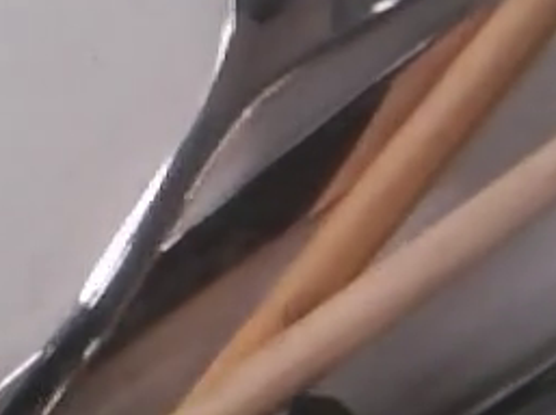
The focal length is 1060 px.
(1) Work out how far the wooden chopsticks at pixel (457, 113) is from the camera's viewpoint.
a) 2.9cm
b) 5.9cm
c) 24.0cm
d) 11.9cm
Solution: d)
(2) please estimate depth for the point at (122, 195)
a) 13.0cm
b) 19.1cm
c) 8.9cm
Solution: a)
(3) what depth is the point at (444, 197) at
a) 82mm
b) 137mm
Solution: b)
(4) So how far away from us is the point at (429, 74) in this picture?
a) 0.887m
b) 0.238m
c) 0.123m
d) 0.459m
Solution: c)
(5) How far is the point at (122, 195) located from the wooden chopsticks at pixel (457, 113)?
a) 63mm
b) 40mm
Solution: b)
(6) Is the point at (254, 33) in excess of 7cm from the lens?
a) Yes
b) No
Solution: a)
